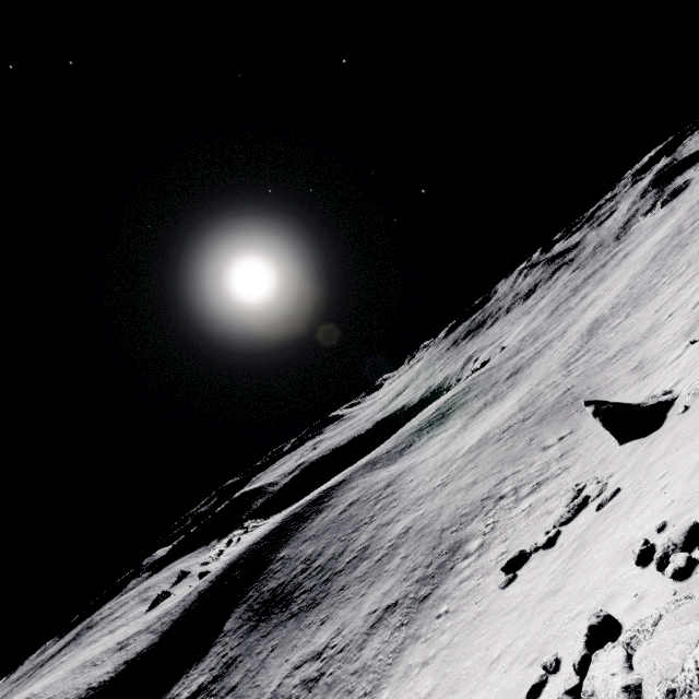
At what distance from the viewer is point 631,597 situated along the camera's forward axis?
6.75 meters

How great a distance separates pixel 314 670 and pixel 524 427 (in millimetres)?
22812

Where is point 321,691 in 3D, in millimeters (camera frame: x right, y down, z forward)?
(-1585, 19487, 19891)

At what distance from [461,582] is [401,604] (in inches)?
213

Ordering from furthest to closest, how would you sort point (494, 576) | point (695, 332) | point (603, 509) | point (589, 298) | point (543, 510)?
1. point (589, 298)
2. point (695, 332)
3. point (543, 510)
4. point (494, 576)
5. point (603, 509)

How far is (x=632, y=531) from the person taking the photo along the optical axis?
8.95 meters

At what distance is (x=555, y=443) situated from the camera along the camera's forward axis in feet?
75.1

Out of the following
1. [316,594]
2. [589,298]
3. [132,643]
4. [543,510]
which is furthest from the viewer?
[589,298]

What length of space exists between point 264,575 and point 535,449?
40916mm

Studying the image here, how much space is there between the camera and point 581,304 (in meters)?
71.8

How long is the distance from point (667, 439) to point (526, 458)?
13.1m

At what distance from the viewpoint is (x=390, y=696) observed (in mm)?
14180

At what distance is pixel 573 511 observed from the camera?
1363 centimetres

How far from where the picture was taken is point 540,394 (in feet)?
111

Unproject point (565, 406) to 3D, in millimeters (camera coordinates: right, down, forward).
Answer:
(16519, 4391, 26766)

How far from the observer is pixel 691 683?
3.59 meters

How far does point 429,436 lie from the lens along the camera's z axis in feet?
197

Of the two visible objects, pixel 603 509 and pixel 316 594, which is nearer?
pixel 603 509

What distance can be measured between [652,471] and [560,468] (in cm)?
943

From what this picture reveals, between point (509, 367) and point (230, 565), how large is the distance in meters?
59.9

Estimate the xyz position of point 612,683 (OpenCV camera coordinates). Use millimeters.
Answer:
(3359, 4266, 4469)

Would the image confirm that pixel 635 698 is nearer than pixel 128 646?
Yes

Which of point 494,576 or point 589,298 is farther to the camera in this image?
point 589,298
